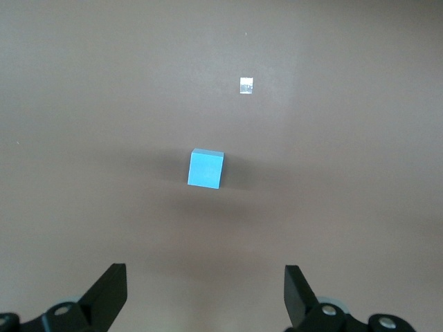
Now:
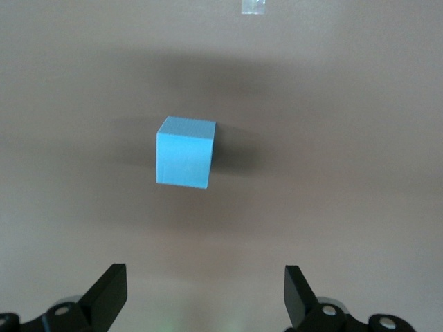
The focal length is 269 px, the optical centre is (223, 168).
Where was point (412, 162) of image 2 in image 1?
[348, 180]
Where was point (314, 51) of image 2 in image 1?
[280, 112]
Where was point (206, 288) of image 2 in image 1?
[212, 287]
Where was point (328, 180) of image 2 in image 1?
[296, 192]
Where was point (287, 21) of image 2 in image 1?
[264, 97]
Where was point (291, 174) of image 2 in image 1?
[272, 188]
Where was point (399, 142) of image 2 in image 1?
[337, 166]
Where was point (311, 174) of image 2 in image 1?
[285, 188]
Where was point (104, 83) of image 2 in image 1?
[160, 128]
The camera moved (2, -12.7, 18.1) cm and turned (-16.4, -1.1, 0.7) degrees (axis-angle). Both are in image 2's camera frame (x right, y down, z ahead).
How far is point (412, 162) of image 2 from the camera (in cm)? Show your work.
In image 1: (348, 180)
Lens distortion: small
With the camera's turn undone = (348, 180) rotated by (16.4, 1.1, -0.7) degrees = (358, 100)
Parallax in y = 100 − 162 = -62 px
Pixels from centre = 100 − 168 = -68 px
Depth = (focal length × move down − pixels from centre × move ahead) ÷ parallax = (269 × (-12.7) − (-68) × 18.1) ÷ (-62) = (-3416.3 − (-1230.8)) ÷ (-62) = -2185.5 ÷ (-62) = 35.2 cm
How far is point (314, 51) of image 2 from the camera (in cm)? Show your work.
In image 1: (280, 112)
Lens distortion: small
With the camera's turn undone = (280, 112) rotated by (16.4, 1.1, -0.7) degrees = (291, 23)
Parallax in y = 23 − 51 = -28 px
Pixels from centre = 23 − 168 = -145 px
Depth = (focal length × move down − pixels from centre × move ahead) ÷ parallax = (269 × (-12.7) − (-145) × 18.1) ÷ (-28) = (-3416.3 − (-2624.5)) ÷ (-28) = -791.8 ÷ (-28) = 28.3 cm
